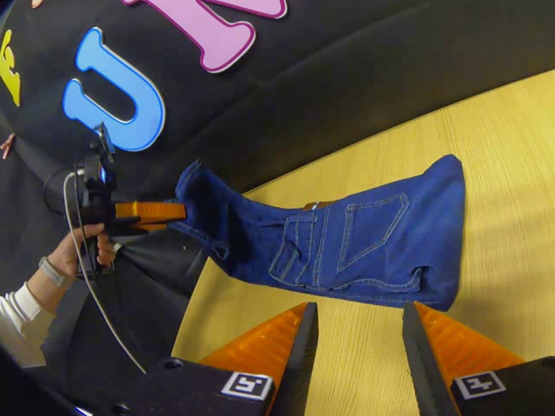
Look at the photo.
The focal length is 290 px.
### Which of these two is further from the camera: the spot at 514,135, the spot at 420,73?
Between the spot at 514,135 and the spot at 420,73, the one lying at greater depth is the spot at 420,73.

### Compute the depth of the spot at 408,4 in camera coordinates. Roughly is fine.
The spot at 408,4 sits 0.27 meters from the camera.

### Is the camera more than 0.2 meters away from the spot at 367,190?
Yes.

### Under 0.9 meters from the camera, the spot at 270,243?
Yes.

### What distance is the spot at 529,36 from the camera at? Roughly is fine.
As far as I can tell, the spot at 529,36 is 0.23 meters from the camera.

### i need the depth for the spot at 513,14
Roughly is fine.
Relative to the camera, the spot at 513,14 sits at a depth of 0.21 meters.

